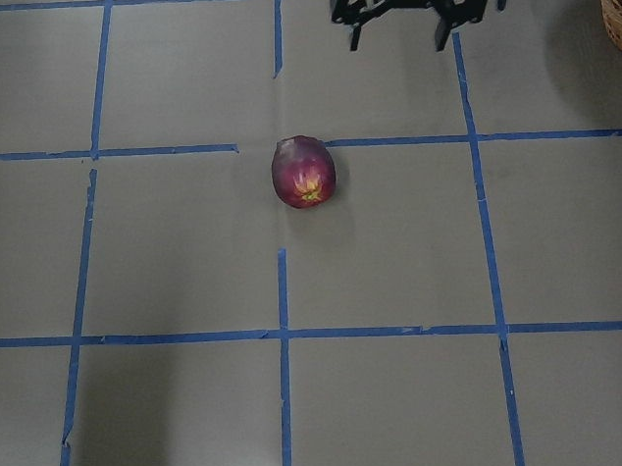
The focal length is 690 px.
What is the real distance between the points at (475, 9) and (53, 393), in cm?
61.4
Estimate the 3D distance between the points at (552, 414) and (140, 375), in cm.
45.3
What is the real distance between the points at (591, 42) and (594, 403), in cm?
46.6
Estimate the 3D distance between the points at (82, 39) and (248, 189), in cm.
33.4
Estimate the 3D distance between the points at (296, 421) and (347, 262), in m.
0.188
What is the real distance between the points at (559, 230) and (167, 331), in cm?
48.1
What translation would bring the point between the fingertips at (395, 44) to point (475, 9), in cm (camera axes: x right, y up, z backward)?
6.6, 2.4, 6.1
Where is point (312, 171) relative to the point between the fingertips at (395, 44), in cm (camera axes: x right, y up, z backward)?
-8.5, -13.6, -6.0
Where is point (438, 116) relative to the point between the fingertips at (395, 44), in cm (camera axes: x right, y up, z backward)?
8.5, -6.7, -16.1
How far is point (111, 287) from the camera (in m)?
0.823
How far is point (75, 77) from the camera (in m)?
0.945
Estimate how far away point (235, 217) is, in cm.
84.6
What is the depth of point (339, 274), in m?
0.809
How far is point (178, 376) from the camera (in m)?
0.772
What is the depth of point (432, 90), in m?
0.906
